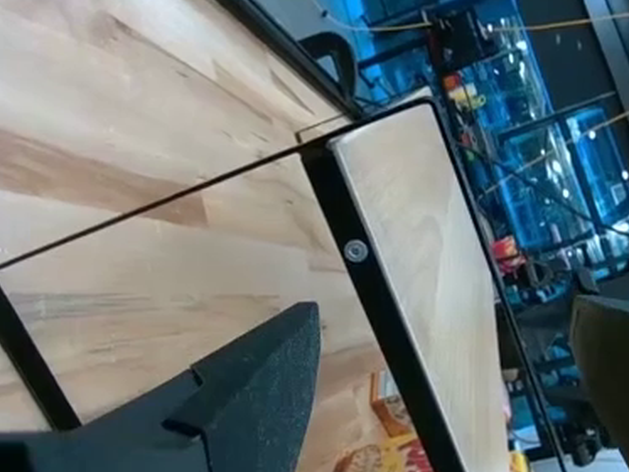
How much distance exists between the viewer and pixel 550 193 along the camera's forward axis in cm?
264.4

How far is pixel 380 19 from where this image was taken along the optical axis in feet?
9.23

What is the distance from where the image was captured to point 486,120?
2736 mm

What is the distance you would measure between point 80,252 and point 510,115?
276.3cm

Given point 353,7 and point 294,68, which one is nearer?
point 294,68

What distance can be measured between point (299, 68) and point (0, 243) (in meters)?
0.48

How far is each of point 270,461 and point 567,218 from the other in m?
2.81

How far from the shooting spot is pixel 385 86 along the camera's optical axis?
2.63 m

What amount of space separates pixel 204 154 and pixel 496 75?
2684 millimetres

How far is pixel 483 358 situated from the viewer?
300 mm

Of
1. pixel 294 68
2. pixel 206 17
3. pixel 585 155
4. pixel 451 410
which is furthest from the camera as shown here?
pixel 585 155

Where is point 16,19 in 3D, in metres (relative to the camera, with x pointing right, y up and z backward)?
(-0.142, 0.105, -0.283)

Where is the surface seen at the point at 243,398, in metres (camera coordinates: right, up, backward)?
(-0.009, -0.021, -0.073)

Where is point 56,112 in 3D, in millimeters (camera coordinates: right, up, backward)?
(-126, 62, -289)

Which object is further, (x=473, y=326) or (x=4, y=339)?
(x=473, y=326)

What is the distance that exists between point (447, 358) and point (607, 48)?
3.04 m

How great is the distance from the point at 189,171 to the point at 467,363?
8.96 inches

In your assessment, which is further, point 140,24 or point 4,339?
point 140,24

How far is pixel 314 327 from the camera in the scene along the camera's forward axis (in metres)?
0.10

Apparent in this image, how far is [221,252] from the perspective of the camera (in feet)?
1.25

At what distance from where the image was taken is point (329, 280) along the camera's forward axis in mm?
539

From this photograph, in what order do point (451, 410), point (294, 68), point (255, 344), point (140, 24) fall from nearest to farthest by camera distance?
point (255, 344) → point (451, 410) → point (140, 24) → point (294, 68)

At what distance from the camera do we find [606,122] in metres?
2.63
